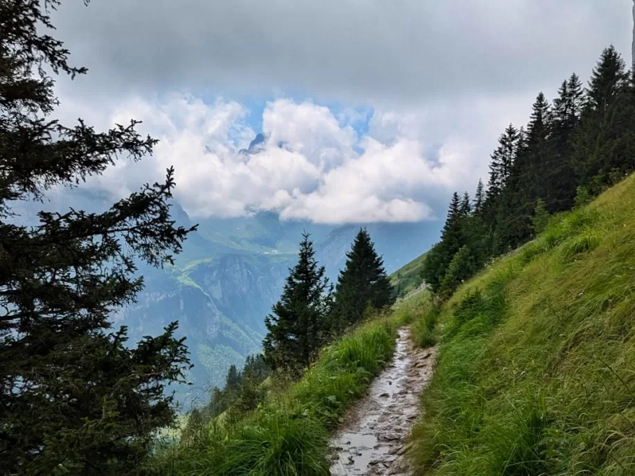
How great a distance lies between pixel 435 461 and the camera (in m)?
3.89

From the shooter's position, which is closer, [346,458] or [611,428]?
[611,428]

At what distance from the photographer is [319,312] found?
2028cm

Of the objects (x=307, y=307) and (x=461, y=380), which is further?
(x=307, y=307)

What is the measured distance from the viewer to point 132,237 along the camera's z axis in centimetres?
560

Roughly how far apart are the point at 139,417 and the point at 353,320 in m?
34.4

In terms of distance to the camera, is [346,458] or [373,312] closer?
[346,458]

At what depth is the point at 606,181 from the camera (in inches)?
1127

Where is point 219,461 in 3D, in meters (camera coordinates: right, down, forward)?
(-1.09, 2.49, 4.05)

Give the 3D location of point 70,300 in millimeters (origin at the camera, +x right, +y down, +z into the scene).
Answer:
(-3622, 921, 5372)

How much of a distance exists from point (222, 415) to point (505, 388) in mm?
4369

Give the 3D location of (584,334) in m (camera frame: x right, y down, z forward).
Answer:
(2.86, 1.03, 3.85)

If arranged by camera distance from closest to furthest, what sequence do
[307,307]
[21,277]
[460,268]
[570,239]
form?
[21,277]
[570,239]
[307,307]
[460,268]

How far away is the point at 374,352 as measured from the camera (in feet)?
27.6

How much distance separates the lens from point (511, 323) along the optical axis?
220 inches

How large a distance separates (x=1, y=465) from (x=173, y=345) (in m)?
2.00

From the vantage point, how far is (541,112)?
4830 centimetres

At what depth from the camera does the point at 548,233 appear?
9.42 metres

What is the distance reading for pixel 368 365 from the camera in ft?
25.8

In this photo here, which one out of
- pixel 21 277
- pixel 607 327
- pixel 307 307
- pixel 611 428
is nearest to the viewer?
pixel 611 428

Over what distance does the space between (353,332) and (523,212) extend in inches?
1433

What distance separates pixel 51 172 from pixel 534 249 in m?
10.5

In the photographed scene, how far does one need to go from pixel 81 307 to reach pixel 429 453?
5143mm
